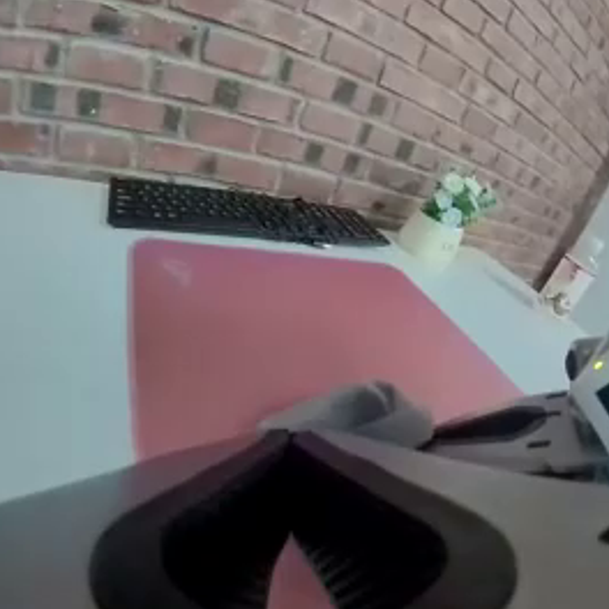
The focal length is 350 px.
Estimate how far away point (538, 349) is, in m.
0.460
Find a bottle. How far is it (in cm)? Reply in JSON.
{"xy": [573, 277], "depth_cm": 54.6}
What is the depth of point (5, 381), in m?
0.178
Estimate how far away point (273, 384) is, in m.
0.259
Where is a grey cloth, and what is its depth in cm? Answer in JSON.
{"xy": [367, 409], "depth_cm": 20.3}
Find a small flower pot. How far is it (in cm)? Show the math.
Location: (423, 236)
Edge pixels: (401, 226), (455, 253)
Apparent size = √((455 - 401)² + (253 - 226)²) = 60 px
Actual size ≈ 11.7 cm
Depth = focal length · actual size / apparent size = 350 · 11.7 / 60 = 68.2 cm
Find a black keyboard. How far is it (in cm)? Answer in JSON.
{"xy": [141, 204], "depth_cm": 40.9}
